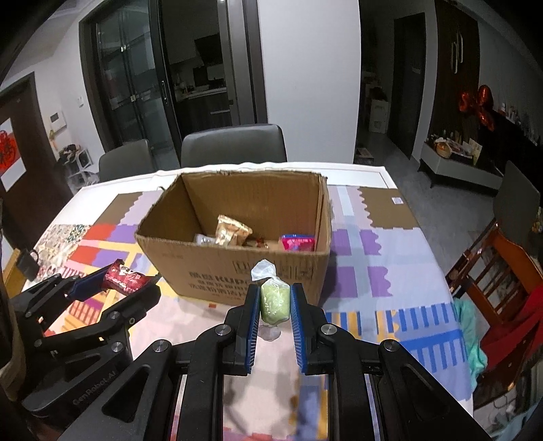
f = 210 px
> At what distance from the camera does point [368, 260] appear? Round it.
35 centimetres
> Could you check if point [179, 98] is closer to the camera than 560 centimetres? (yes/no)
Yes
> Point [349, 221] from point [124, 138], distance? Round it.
206 centimetres
